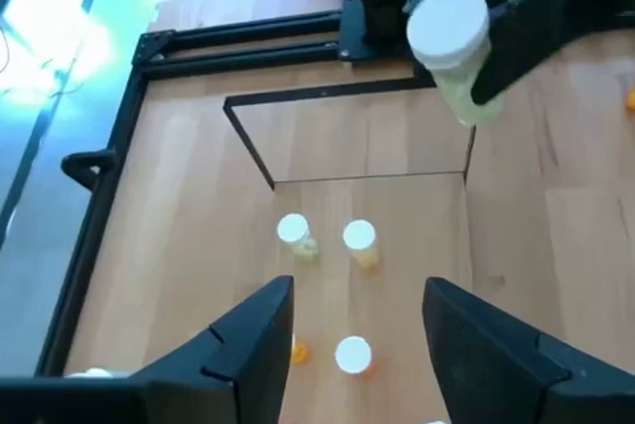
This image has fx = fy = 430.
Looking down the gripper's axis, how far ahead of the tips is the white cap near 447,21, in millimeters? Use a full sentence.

In the gripper's forward direction, the gap from the tips to the white cap near 447,21 measures 65 mm.

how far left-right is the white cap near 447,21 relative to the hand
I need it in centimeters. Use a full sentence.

Relative to the jaws, the side-to-side position of the white cap near 447,21 is 3.3 cm to the right.

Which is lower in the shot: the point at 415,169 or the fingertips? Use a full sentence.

In the shot, the fingertips appear lower than the point at 415,169.

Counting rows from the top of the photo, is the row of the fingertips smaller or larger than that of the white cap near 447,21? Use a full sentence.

The row number is larger for the fingertips.

